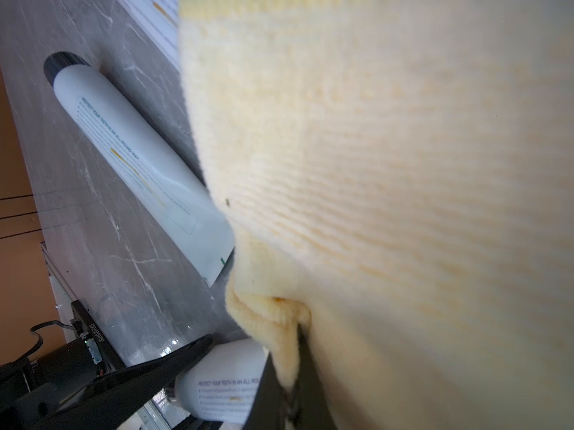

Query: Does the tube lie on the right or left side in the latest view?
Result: Left.
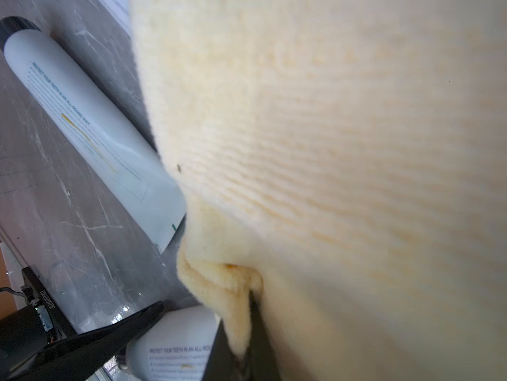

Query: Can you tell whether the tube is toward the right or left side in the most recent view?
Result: Left.
